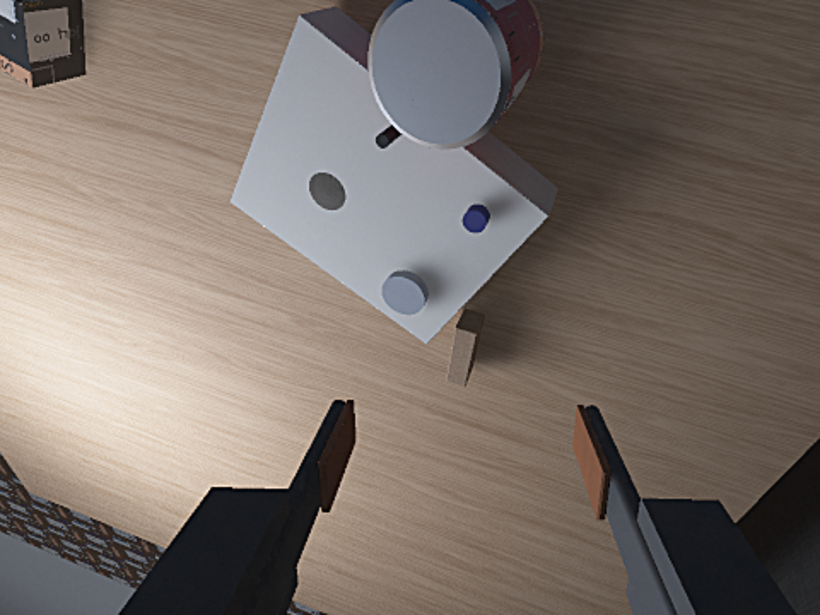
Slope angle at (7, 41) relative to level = 0°
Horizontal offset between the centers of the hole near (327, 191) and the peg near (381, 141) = 8.4 cm
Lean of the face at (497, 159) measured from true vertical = 0°
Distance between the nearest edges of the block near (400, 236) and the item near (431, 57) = 1.0 cm
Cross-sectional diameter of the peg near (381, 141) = 0.9 cm
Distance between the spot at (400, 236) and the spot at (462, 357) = 13.6 cm
